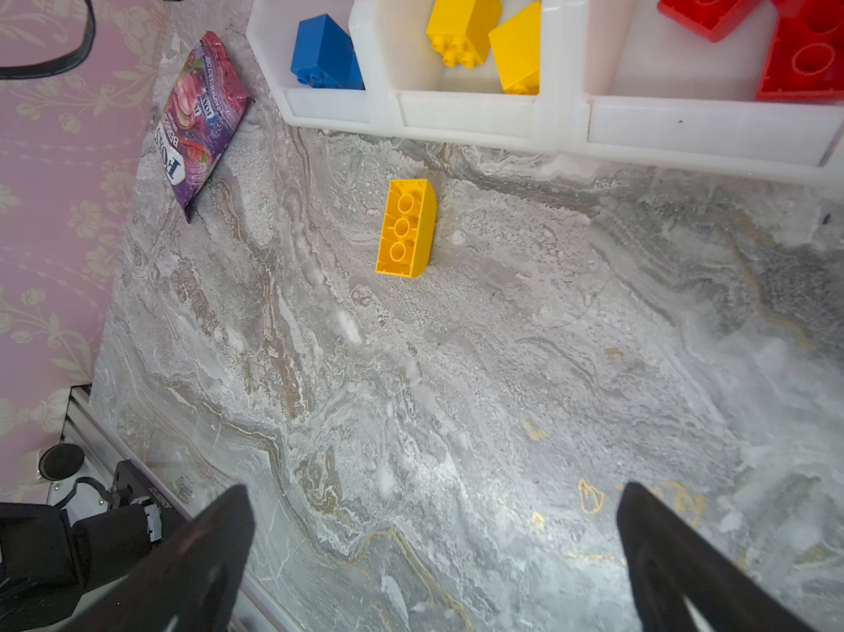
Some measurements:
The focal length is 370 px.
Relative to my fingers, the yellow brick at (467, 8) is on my right.
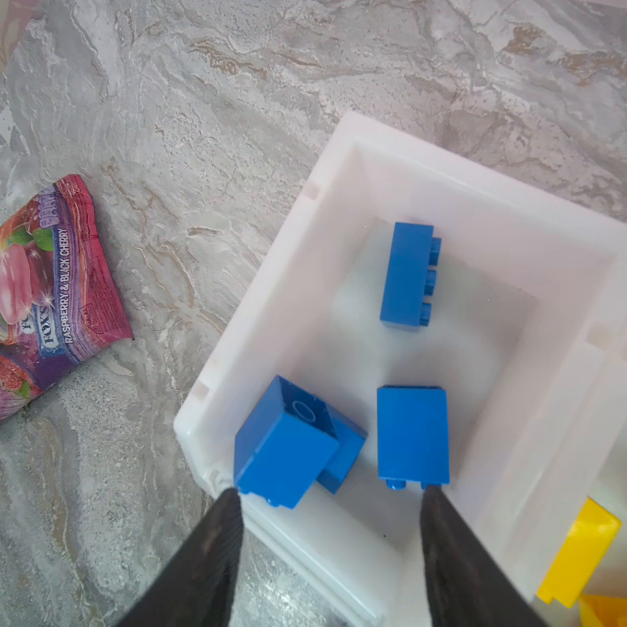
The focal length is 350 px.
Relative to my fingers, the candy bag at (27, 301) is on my left.
